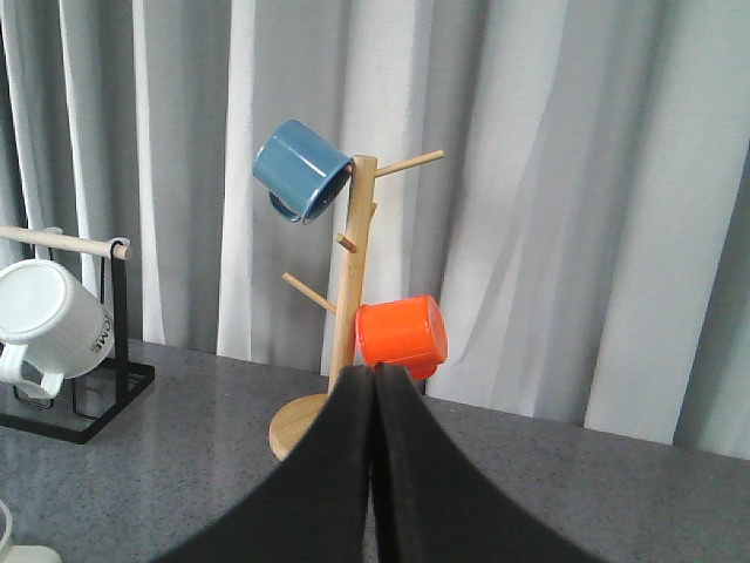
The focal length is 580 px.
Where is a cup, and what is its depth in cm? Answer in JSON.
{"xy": [55, 327], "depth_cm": 48.6}
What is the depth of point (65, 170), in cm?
70.2
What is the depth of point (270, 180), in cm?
51.4
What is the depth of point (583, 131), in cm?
57.8
